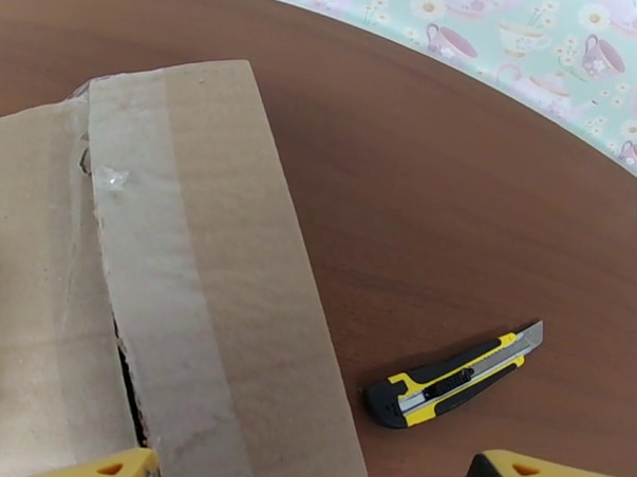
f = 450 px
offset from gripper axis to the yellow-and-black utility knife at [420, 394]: 2.5 in to the right / 5.5 in down
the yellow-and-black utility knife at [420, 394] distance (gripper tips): 8.7 in
